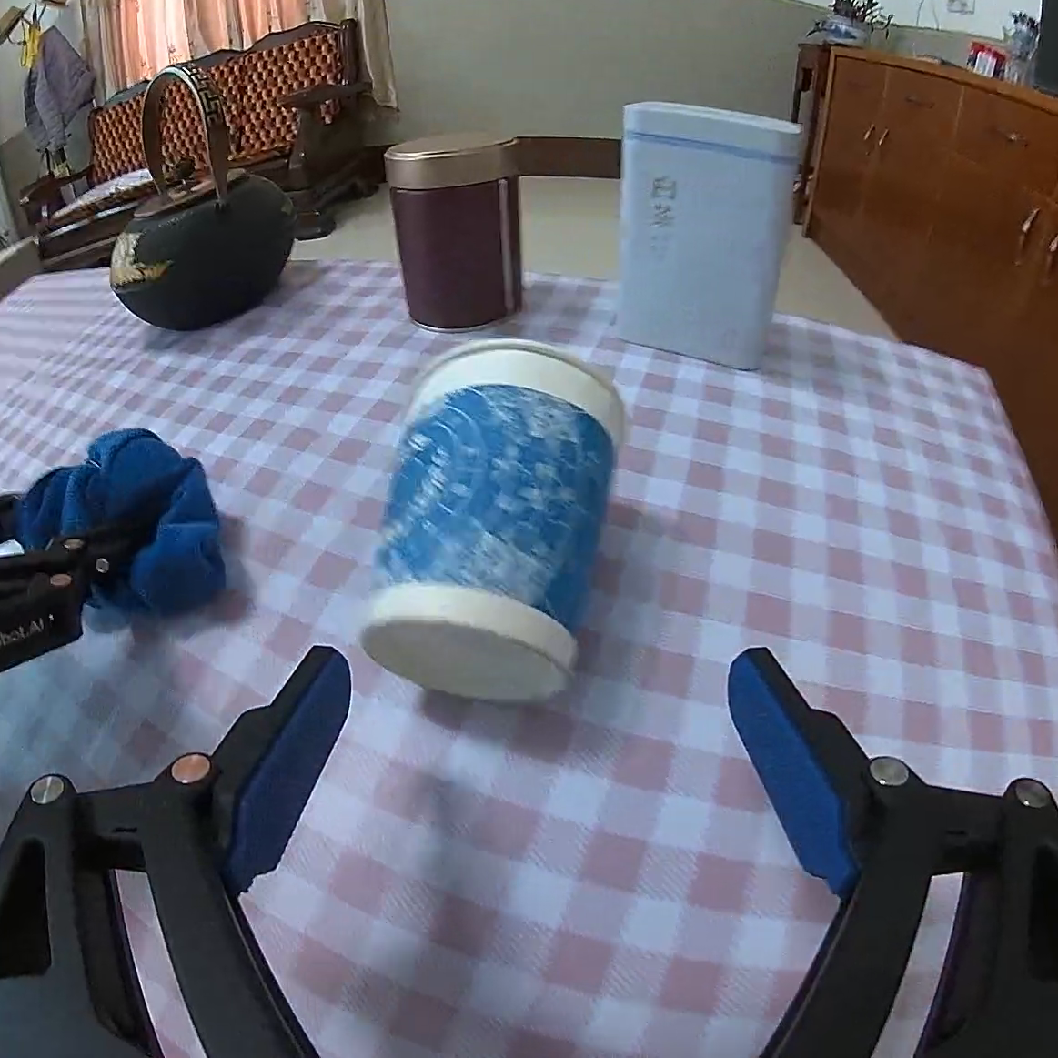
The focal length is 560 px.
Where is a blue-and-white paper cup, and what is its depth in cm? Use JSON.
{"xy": [513, 431], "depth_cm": 13.7}
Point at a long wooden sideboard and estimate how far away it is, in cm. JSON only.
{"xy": [932, 173], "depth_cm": 91.3}
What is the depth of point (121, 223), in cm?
156.9
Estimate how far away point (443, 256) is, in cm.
26.9
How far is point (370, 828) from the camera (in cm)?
12.5
